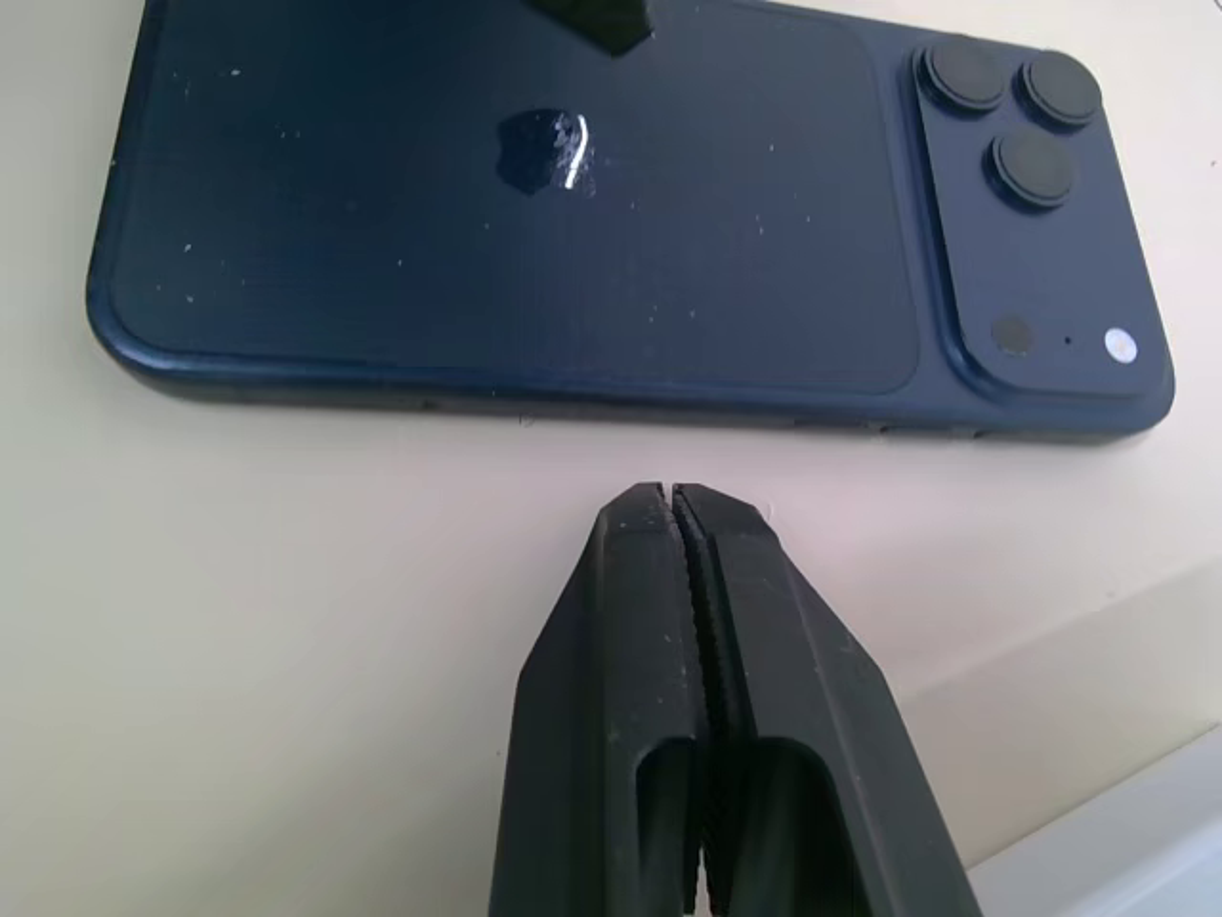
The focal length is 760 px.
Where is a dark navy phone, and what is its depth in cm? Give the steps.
Position in the image: (766, 211)
Edges: (110, 182), (1134, 228)
Size in pixels = √((1134 − 110)² + (228 − 182)²) = 1025 px
Real size ≈ 16.5 cm
Depth = focal length × real size ÷ size in pixels = 760 × 16.5 ÷ 1025 = 12.2 cm
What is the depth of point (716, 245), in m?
0.113
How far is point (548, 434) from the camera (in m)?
0.107
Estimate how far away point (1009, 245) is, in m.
0.127
